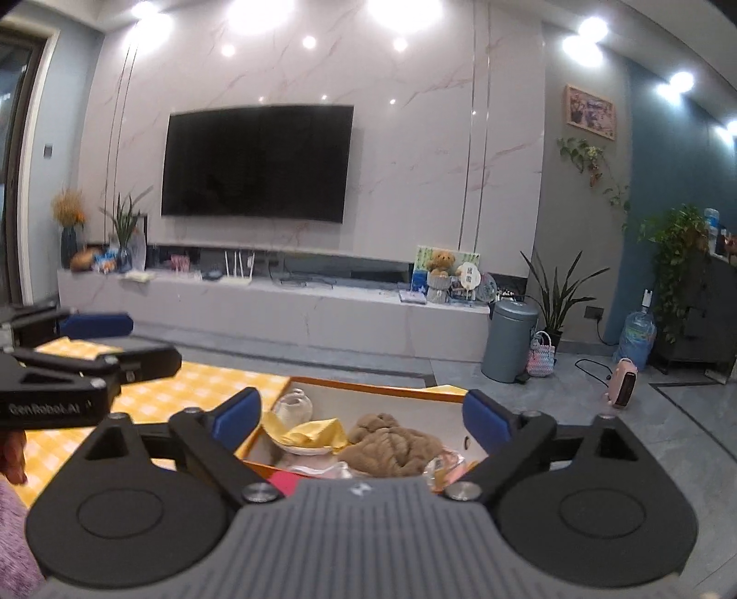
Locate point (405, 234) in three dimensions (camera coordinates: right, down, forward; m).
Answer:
(0.226, -0.428, 1.937)

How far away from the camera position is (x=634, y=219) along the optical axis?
1.76m

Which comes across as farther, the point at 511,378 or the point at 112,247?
the point at 112,247

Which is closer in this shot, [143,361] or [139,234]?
[143,361]

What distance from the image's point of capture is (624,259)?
6.087ft

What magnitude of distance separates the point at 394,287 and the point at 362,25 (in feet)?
5.47

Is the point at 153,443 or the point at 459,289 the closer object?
the point at 153,443

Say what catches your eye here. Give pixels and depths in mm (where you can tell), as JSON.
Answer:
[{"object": "yellow checked desk", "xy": [203, 392], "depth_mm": 619}, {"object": "crumpled yellow cloth", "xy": [313, 433], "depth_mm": 406}, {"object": "clear glass jar", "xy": [295, 406]}, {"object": "orange-rimmed shallow tray", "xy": [369, 390], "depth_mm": 507}]

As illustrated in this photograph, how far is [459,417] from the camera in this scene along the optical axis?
0.50 meters

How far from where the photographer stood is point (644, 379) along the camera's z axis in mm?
1689

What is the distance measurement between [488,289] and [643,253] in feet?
4.16

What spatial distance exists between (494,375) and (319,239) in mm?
1233

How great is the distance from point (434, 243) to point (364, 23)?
4.782ft

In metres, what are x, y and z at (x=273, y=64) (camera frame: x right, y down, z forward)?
(-0.563, -1.498, 1.661)

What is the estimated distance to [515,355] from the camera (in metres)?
1.61

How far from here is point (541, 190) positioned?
71.25 inches

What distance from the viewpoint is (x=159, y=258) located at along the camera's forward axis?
6.742ft

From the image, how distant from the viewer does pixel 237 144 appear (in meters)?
1.73
